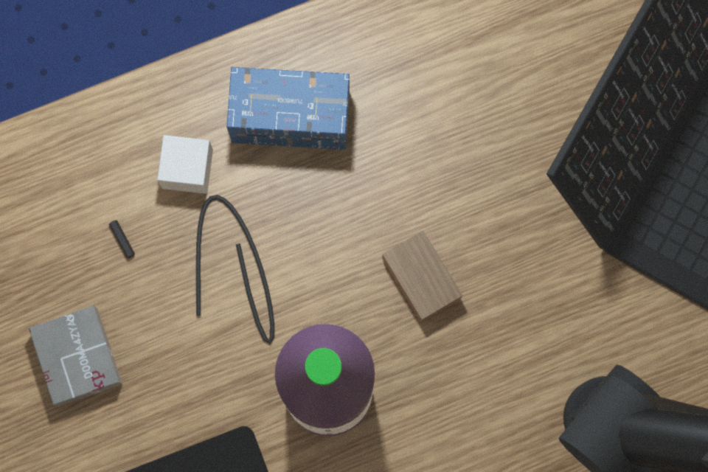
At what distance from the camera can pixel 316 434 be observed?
1690 mm

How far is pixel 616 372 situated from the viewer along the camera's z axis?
158.1cm

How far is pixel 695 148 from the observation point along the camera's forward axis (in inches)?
67.97

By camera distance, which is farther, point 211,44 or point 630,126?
point 211,44

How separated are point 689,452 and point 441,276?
1.499 ft

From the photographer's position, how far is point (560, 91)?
1.749 m

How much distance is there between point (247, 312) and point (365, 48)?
304 mm

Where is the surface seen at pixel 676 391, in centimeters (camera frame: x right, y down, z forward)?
(32.8, 15.8, 169.7)

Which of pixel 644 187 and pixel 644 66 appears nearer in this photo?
pixel 644 66

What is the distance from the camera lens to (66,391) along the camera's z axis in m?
1.668

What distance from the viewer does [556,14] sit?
5.782 ft

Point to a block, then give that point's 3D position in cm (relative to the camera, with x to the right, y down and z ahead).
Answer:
(422,276), at (6.9, 4.1, 168.8)

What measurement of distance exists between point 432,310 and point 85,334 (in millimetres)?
349

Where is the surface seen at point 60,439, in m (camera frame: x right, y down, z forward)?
(-0.296, 0.205, 1.689)

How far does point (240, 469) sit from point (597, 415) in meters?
0.469

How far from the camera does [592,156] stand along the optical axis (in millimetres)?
1597

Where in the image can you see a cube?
(185, 164)

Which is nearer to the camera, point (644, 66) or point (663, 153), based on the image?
point (644, 66)

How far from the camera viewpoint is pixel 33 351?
1704 mm
